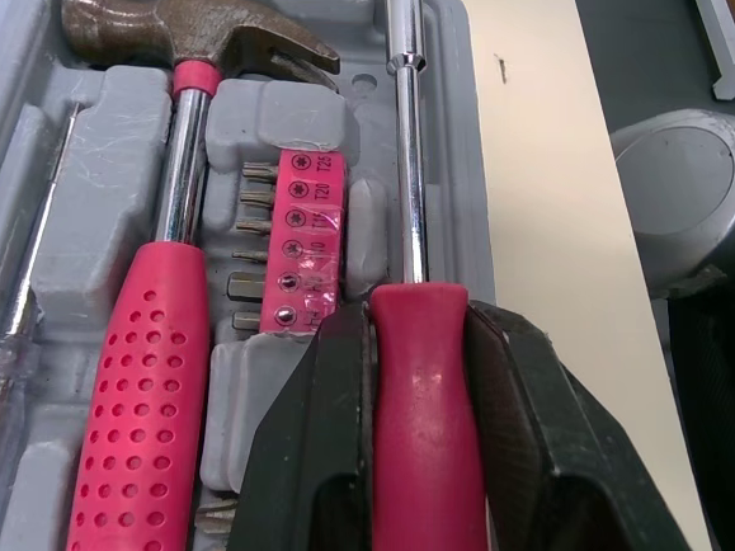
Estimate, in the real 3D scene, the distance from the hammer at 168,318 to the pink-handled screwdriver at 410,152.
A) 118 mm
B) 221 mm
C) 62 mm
C) 62 mm

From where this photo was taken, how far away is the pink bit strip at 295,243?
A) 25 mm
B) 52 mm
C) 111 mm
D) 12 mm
C) 111 mm

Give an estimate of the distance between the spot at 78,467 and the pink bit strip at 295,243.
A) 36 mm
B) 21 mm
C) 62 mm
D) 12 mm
C) 62 mm

